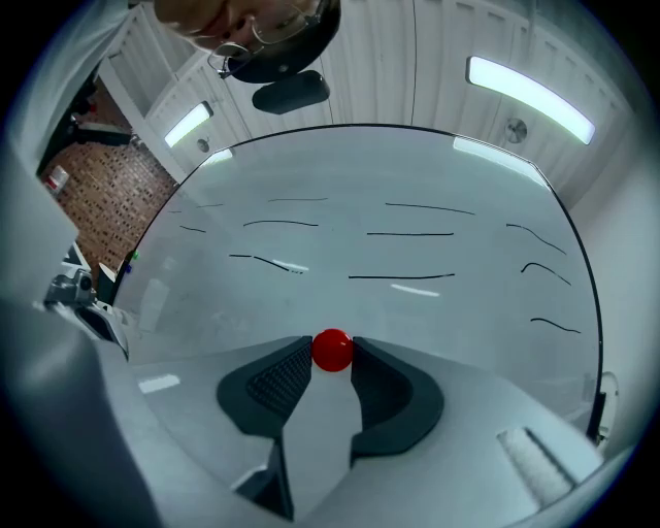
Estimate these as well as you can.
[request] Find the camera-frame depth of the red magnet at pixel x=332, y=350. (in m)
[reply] 0.096 metres
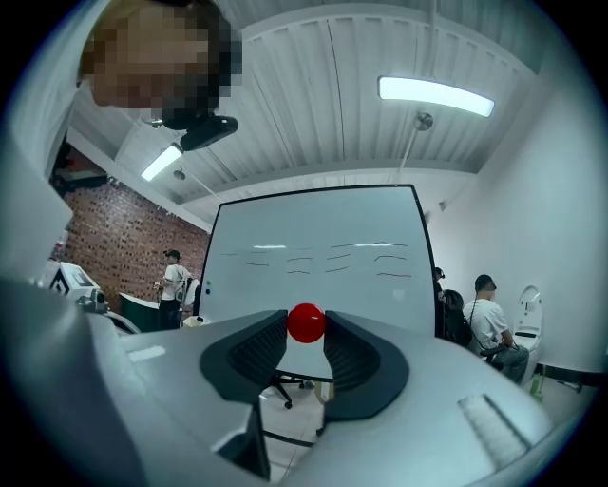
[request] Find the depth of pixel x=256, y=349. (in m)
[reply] 0.062 metres
